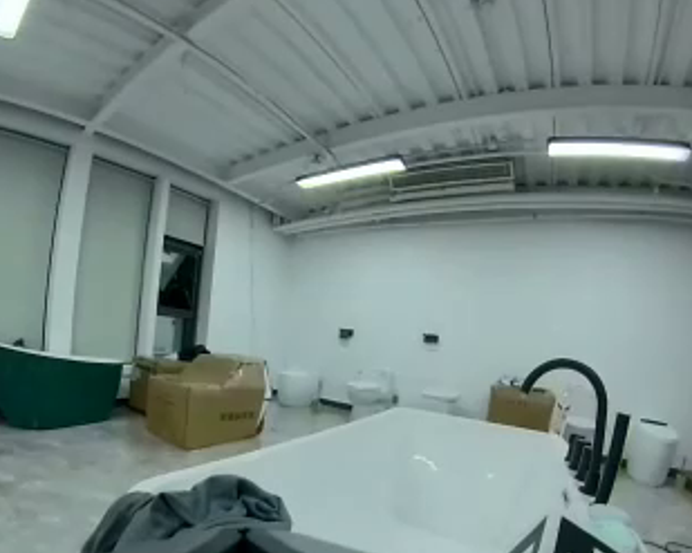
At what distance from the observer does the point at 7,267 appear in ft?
6.35

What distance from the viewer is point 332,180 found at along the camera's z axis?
359.3cm

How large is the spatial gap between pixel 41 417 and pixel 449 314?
411.4 centimetres

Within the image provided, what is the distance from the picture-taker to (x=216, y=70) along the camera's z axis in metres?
2.39

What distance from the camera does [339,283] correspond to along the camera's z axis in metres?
4.70

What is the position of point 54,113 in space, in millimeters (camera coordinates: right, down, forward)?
(-2263, -1575, 2159)

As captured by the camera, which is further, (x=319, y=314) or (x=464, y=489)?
(x=319, y=314)

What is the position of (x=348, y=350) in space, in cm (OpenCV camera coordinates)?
(5.0, 94.8, 441.9)

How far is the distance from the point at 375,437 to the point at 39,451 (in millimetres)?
1908

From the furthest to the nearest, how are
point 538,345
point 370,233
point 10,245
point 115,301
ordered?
point 370,233, point 538,345, point 115,301, point 10,245

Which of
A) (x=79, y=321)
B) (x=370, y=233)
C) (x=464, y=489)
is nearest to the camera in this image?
(x=464, y=489)

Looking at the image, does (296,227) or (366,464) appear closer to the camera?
(366,464)

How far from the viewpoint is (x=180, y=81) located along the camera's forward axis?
2437 millimetres

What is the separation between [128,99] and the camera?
249.1 cm

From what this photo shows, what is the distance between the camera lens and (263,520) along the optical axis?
315mm

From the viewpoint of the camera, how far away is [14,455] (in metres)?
1.07

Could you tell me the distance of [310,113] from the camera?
3032 millimetres

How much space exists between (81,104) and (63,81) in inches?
11.53

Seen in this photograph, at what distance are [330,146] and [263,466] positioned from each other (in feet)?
10.17

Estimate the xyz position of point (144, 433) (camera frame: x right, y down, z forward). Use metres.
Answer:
(-1.447, 1.122, 1.978)

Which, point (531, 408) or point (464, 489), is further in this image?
point (531, 408)

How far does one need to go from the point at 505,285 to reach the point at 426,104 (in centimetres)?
204.7

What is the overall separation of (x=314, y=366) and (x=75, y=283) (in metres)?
3.18
